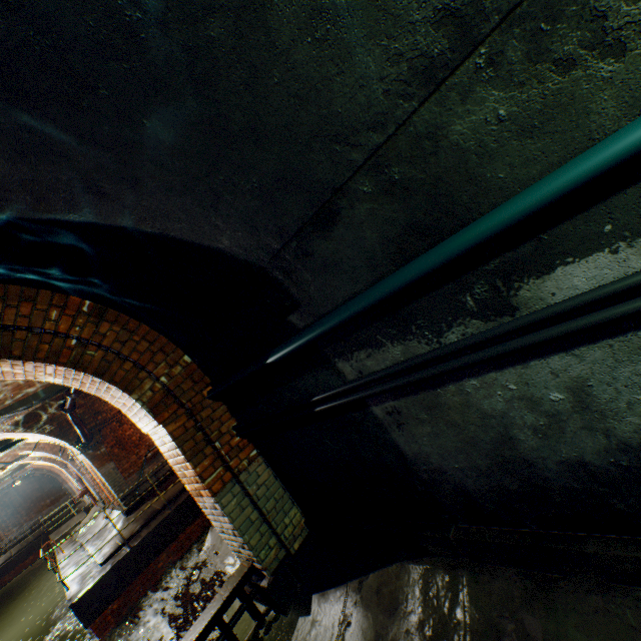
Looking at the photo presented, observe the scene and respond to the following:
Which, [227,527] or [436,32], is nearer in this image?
[436,32]

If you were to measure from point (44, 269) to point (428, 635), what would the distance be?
4343mm

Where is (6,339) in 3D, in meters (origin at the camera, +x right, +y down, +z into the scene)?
(-2.90, 0.17, 2.96)

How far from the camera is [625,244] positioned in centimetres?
129

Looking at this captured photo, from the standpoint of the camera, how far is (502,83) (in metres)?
1.24

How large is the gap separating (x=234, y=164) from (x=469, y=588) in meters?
3.32

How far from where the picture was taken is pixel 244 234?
2.25 metres

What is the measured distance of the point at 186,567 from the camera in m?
9.36

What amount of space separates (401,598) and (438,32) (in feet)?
12.3

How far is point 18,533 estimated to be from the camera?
2556 cm

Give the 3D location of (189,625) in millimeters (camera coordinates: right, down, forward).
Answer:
(-1803, 4208, 4422)

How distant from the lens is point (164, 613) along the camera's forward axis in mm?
5074

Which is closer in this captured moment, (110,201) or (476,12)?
(476,12)

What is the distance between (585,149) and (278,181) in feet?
4.69

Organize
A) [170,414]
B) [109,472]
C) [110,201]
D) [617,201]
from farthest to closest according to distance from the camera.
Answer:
1. [109,472]
2. [170,414]
3. [110,201]
4. [617,201]

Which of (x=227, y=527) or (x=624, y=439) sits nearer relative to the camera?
(x=624, y=439)

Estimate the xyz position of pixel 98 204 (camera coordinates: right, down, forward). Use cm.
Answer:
(-156, -81, 226)

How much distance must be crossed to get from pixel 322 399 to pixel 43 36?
2.58 meters

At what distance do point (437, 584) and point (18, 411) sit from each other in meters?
8.35

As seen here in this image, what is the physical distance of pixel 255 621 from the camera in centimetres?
365

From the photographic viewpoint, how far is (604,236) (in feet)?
4.31

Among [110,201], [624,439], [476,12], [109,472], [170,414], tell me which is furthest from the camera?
[109,472]

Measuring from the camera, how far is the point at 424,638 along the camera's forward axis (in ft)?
7.86
